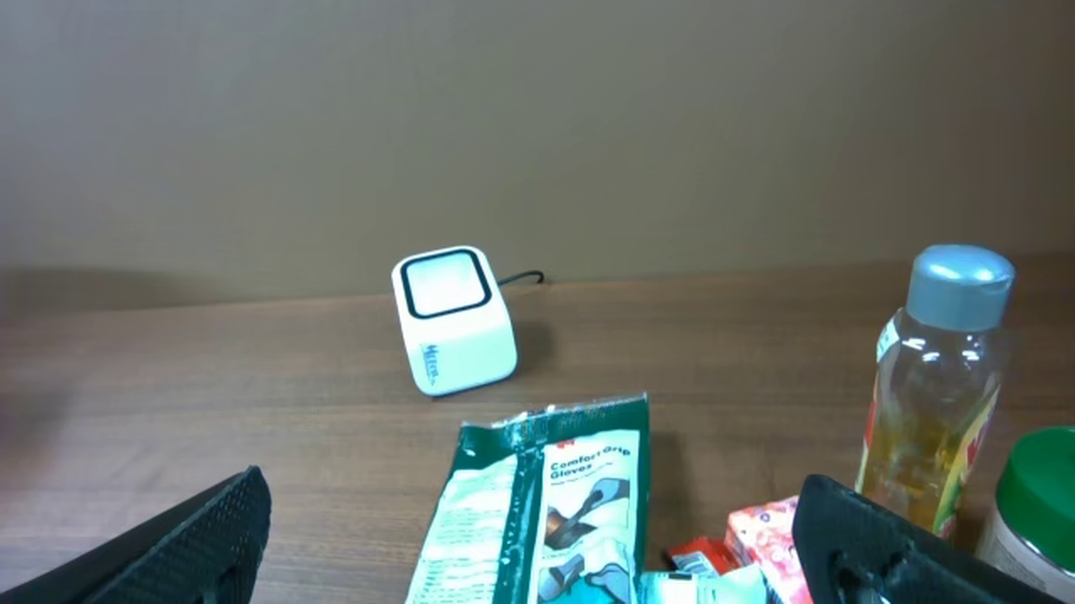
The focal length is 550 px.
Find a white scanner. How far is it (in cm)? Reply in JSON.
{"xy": [449, 301], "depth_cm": 46.9}
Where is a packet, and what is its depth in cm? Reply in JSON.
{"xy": [534, 537], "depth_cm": 28.7}
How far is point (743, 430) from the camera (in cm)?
37.6
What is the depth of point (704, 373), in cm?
44.3
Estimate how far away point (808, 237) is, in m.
0.584
